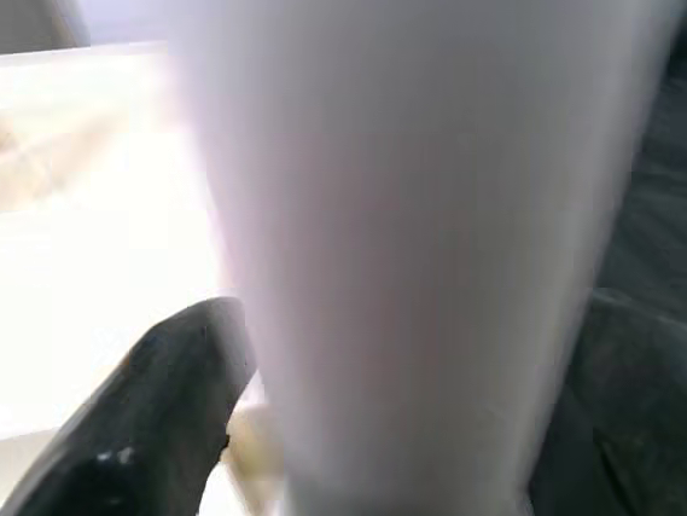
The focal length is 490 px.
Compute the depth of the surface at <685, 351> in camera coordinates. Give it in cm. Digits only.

6.6

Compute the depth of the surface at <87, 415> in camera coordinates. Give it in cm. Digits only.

6.2

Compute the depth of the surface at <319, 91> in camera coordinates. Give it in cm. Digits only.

4.4

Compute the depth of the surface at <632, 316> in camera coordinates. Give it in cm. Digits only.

7.3

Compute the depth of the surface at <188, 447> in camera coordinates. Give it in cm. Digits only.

6.6

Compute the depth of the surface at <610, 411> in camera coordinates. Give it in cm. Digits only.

7.1

